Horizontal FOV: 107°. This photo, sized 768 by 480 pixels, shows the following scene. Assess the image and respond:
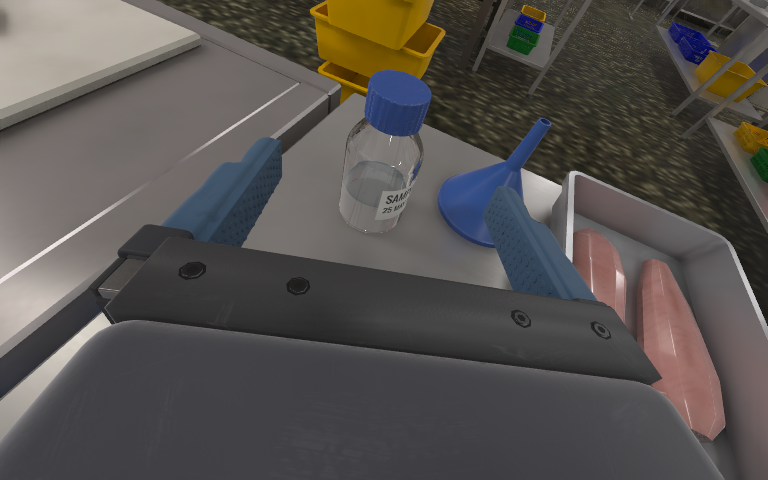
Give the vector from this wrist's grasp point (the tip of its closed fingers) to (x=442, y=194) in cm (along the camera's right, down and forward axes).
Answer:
(6.8, -2.5, 20.1)

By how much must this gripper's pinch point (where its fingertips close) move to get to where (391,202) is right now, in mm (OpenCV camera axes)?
(3, -4, 117)

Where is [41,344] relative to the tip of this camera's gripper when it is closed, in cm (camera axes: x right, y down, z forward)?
(-25.4, 10.7, 6.1)

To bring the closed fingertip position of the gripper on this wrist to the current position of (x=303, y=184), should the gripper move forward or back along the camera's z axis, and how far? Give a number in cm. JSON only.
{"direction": "forward", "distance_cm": 17.8}

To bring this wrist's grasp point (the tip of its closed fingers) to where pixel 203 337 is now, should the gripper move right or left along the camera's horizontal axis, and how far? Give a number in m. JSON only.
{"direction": "left", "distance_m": 0.033}

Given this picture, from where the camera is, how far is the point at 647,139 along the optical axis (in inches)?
101.28

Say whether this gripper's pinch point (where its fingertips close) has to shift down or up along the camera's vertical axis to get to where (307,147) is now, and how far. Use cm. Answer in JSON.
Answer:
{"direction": "up", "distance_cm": 8.6}

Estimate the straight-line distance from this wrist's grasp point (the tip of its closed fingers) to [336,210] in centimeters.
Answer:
17.5

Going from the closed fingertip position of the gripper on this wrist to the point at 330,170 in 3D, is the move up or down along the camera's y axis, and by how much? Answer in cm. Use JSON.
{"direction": "up", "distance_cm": 5.3}

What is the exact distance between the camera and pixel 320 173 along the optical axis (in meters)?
0.342

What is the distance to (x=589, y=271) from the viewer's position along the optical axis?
12.16 inches

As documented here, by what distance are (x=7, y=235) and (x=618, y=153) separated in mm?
3098

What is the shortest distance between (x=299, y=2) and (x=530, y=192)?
3323mm

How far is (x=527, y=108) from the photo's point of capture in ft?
7.994

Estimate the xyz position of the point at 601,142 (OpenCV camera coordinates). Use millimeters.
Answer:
(1782, -799, 2362)

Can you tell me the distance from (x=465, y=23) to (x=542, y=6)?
7.462 ft

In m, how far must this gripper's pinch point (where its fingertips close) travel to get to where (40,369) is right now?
0.261

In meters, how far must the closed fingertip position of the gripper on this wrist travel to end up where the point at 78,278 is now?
0.258

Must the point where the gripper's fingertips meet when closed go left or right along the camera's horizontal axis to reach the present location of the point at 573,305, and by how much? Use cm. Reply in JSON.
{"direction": "right", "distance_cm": 4.5}

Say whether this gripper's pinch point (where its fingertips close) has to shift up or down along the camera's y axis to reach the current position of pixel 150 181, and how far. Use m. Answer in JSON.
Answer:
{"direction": "up", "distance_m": 0.028}
